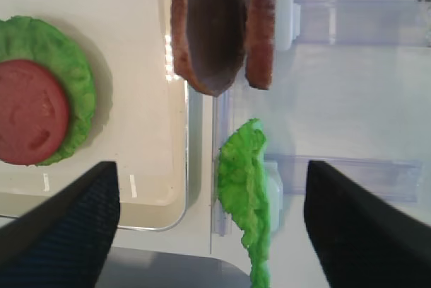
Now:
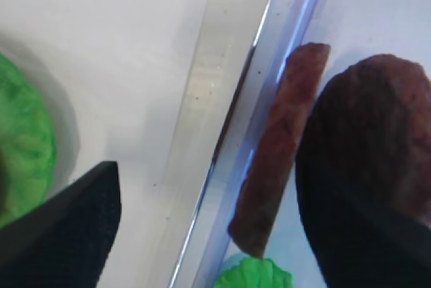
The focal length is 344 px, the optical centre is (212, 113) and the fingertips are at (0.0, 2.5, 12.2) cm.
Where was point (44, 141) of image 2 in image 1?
[83, 68]
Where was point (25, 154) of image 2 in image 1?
[77, 80]
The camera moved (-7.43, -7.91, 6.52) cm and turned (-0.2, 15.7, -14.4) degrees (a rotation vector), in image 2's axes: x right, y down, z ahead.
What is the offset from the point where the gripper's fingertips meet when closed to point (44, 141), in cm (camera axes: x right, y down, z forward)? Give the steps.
Match in image 1: (83, 68)
Lens distortion: small
Corrected for the turn = (83, 68) rotated by (0.2, -15.7, 14.4) degrees = (-20, 11)
Shift in y = 11 − 141 = -130 px
Pixels from centre = 11 − 113 = -102 px
Depth = (focal length × move down − pixels from centre × move ahead) ÷ shift = (344 × (-7.91) − (-102) × 6.52) ÷ (-130) = (-2721.04 − (-665.04)) ÷ (-130) = -2056 ÷ (-130) = 15.8 cm
Right of the camera = (x − centre x) × depth ÷ focal length = (44 − 212) × 15.8 ÷ 344 = -7.7 cm
Down from the camera = (y − centre y) × depth ÷ focal length = (141 − 113) × 15.8 ÷ 344 = 1.3 cm
Offset = (right, down, depth) − fingertips = (-7.7, 1.3, 15.8) − (0.0, 2.5, 12.2) = (-7.7, -1.2, 3.6) cm
Between the fingers? no
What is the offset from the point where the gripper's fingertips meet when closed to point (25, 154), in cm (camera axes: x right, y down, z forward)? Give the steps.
Match in image 1: (77, 80)
Lens distortion: small
Corrected for the turn = (77, 80) rotated by (0.2, -15.7, 14.4) degrees = (-32, 22)
Shift in y = 22 − 154 = -132 px
Pixels from centre = 22 − 113 = -91 px
Depth = (focal length × move down − pixels from centre × move ahead) ÷ shift = (344 × (-7.91) − (-91) × 6.52) ÷ (-132) = (-2721.04 − (-593.32)) ÷ (-132) = -2127.72 ÷ (-132) = 16.1 cm
Right of the camera ≈ -8.6 cm
Down from the camera ≈ 1.9 cm
Offset = (right, down, depth) − fingertips = (-8.6, 1.9, 16.1) − (0.0, 2.5, 12.2) = (-8.6, -0.6, 3.9) cm
Between the fingers? no
